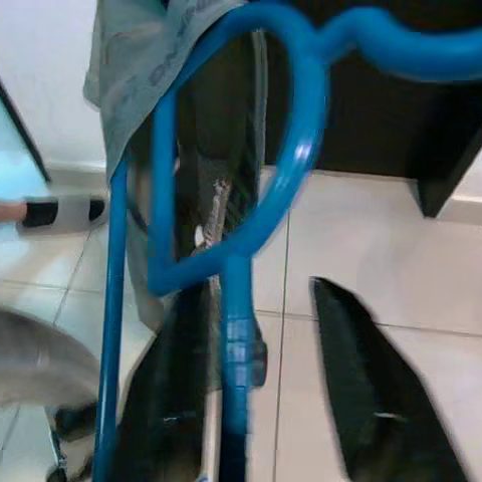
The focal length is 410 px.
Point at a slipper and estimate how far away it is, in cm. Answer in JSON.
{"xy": [65, 215], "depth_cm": 108.5}
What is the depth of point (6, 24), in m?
0.849
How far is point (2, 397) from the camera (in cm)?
40.3
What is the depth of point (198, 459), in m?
0.069
